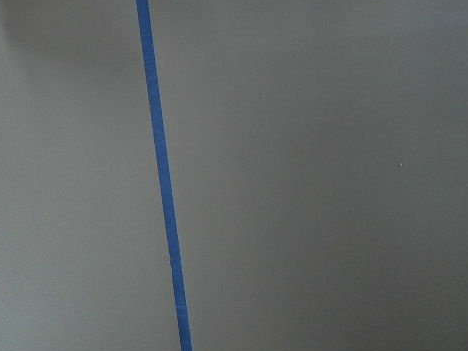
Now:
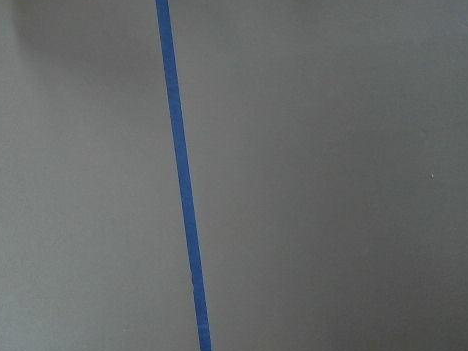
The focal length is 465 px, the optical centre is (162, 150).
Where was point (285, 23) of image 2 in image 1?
[259, 18]
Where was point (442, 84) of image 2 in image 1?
[410, 77]
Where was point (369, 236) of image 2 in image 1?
[341, 222]
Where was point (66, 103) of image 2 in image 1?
[51, 94]
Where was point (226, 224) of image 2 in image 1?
[204, 210]
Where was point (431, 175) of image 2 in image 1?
[400, 164]
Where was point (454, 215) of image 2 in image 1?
[423, 202]
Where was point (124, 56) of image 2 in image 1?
[106, 50]
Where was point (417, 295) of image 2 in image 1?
[388, 279]
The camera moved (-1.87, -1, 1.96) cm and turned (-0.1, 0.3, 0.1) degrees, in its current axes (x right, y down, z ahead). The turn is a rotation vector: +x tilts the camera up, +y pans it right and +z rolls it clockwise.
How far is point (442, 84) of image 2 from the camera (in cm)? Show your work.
Same point in image 1: (410, 77)
Lens distortion: small
Without the rotation = (410, 77) rotated by (0.1, -0.3, -0.1) degrees = (407, 76)
Shift in x = 407 - 442 = -35 px
Pixels from centre = 407 - 162 = 245 px
Depth = (focal length * move right - pixels from centre * move ahead) / shift = (465 * (-1.87) - 245 * 1.96) / (-35) = (-869.55 - 480.2) / (-35) = -1349.75 / (-35) = 38.6 cm
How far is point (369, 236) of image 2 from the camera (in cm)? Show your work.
Same point in image 1: (341, 222)
Lens distortion: small
Without the rotation = (341, 222) rotated by (0.1, -0.3, -0.1) degrees = (338, 221)
Shift in x = 338 - 369 = -31 px
Pixels from centre = 338 - 162 = 176 px
Depth = (focal length * move right - pixels from centre * move ahead) / shift = (465 * (-1.87) - 176 * 1.96) / (-31) = (-869.55 - 344.96) / (-31) = -1214.51 / (-31) = 39.2 cm
